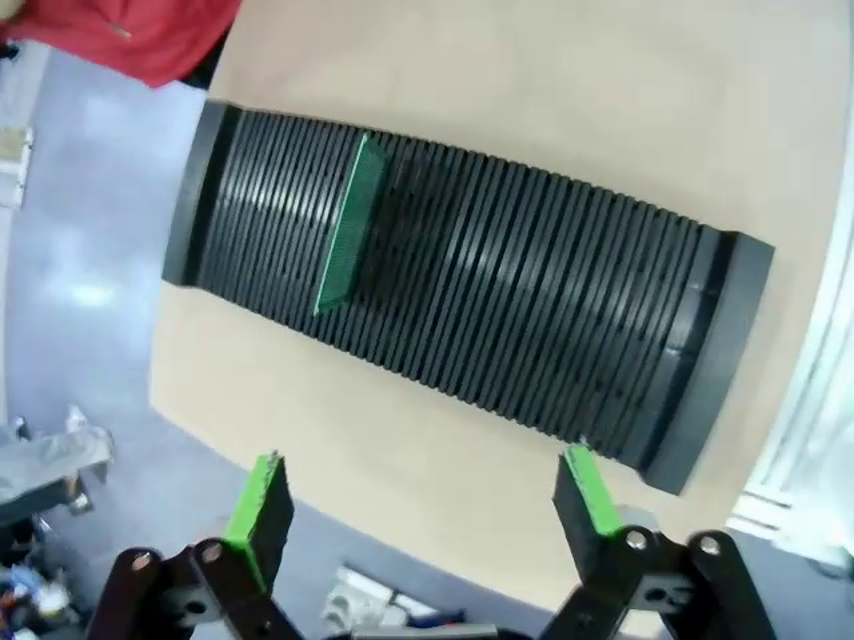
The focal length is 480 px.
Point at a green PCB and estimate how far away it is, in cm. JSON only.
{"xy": [366, 180], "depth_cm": 33.2}
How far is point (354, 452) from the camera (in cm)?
41.2
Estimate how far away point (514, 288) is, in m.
0.34
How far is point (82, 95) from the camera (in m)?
1.83
